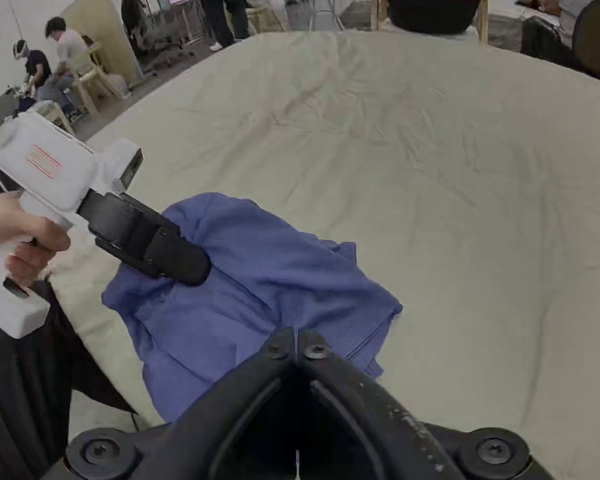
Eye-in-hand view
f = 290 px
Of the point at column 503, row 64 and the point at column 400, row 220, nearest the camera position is the point at column 400, row 220.
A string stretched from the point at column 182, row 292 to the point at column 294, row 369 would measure 19.3 cm.
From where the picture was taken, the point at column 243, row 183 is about 39.0 cm away.
